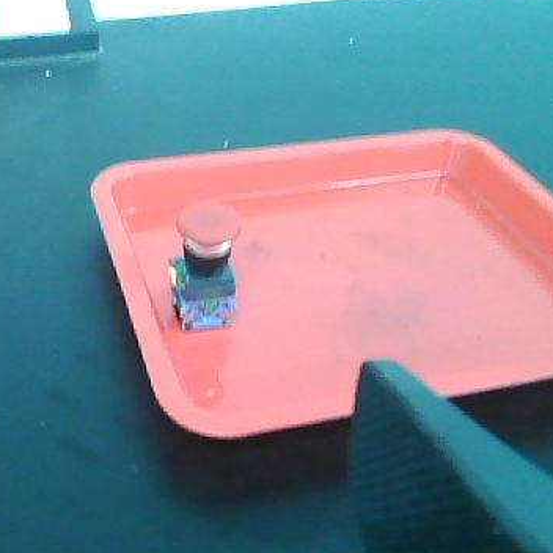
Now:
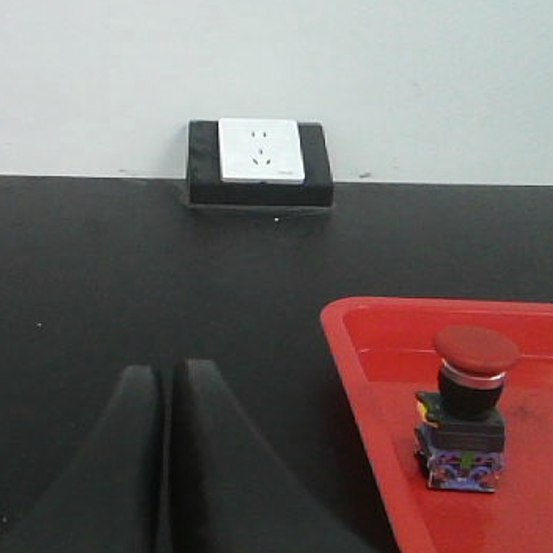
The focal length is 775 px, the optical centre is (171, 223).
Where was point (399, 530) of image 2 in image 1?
[156, 381]
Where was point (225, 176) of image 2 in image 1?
out of view
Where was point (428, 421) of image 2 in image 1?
[178, 283]
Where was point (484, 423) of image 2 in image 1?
[219, 278]
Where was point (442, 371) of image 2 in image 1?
[185, 246]
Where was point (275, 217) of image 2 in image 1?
[47, 70]
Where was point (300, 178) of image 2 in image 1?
[66, 27]
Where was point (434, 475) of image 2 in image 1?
[186, 320]
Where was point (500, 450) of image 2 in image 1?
[233, 293]
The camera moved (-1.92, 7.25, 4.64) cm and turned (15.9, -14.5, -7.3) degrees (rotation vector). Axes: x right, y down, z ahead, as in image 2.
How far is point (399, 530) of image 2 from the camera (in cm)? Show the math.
In image 1: (156, 381)
Lens distortion: small
Corrected for the turn = (156, 381) rotated by (-15.9, 14.5, 7.3) degrees = (327, 643)
Parallax in y = 643 - 530 = 113 px
Pixels from centre = 643 - 223 = 420 px
Depth = (focal length * move down - pixels from centre * move ahead) / parallax = (775 * 7.25 - 420 * 4.64) / 113 = (5618.75 - 1948.8) / 113 = 3669.95 / 113 = 32.5 cm
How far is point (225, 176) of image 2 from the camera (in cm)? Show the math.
In image 1: out of view, so can't triangulate
Estimated depth: about 78.7 cm
